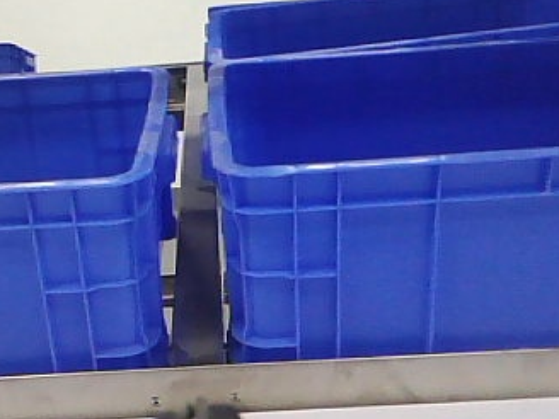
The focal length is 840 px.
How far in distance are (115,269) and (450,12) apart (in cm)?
71.5

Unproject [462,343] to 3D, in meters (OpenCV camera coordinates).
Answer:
(0.127, 0.094, 0.603)

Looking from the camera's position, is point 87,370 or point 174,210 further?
point 174,210

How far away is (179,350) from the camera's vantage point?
0.605m

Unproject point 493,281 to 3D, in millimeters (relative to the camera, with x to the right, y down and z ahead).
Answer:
(142, 49, 585)

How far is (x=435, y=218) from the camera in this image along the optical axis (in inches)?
22.08

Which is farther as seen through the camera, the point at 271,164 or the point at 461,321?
the point at 271,164

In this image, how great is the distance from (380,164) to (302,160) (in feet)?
1.056

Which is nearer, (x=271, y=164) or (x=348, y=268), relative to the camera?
(x=348, y=268)

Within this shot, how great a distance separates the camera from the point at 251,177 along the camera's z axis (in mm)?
538

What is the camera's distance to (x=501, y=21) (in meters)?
1.132

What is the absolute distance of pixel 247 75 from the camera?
2.693 feet

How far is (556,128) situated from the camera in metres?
0.865

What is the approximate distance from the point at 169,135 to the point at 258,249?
0.561ft

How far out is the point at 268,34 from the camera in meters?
1.108

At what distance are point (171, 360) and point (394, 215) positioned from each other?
0.190 metres

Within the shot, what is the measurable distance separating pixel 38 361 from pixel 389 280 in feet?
0.833

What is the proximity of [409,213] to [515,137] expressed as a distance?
0.349m

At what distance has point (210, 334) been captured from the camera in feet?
2.044

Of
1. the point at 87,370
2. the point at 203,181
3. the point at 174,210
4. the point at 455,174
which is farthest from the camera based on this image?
the point at 203,181

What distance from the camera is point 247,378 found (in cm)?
58.7

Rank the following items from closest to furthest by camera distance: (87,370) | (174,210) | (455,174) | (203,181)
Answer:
(455,174) < (87,370) < (174,210) < (203,181)

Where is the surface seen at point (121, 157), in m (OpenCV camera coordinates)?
(-0.159, -0.053, 0.841)
